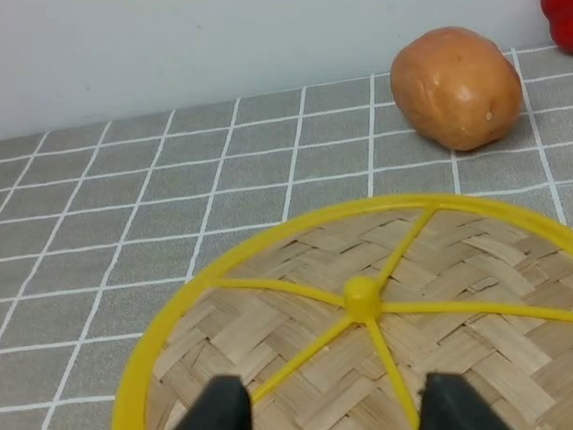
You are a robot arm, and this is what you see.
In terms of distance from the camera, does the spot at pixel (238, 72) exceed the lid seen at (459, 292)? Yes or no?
Yes
